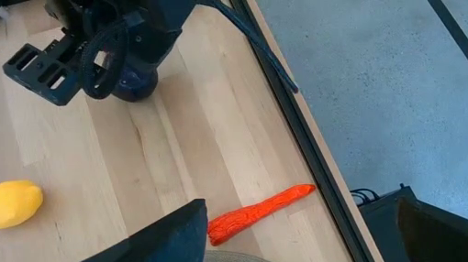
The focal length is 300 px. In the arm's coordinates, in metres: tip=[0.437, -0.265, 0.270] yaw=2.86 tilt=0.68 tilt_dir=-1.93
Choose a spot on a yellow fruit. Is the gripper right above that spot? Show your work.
Yellow fruit: pixel (10, 201)
Going straight down, the gripper lands at: (265, 249)
Offset right in the image ~ -0.284 m
Offset up in the image ~ 0.044 m
Image right, in the arm's axes = (cos(yaw), sin(yaw)) = (cos(2.86), sin(2.86)) = (-0.961, 0.278)
Image up, in the arm's axes = (-sin(yaw), cos(yaw)) = (-0.278, -0.961)
Move = offset right * image right + offset up * image up = -0.284 * (-0.961, 0.278) + 0.044 * (-0.278, -0.961) = (0.261, -0.121) m
Target = tip + move = (0.437, -0.265) + (0.261, -0.121) = (0.698, -0.386) m
Length of the move = sqrt(0.261**2 + (-0.121)**2) = 0.288 m
Lined up (within 0.02 m)? 0.288 >= 0.02, so no
